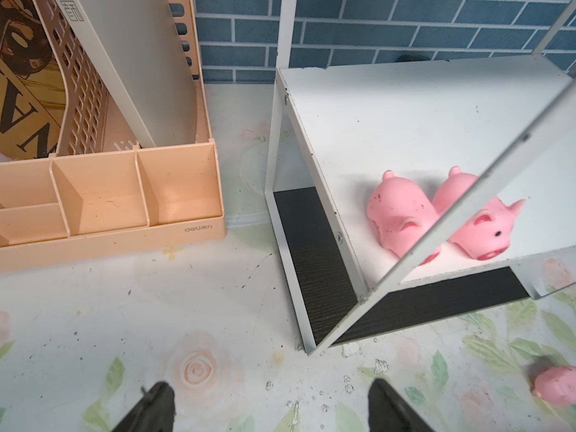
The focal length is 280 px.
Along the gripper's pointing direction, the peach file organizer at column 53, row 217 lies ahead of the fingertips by 20.2 cm.
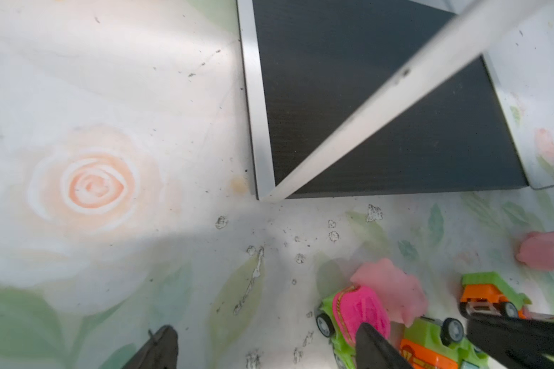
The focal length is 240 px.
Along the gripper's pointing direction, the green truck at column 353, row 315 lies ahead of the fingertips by 2.8 cm.
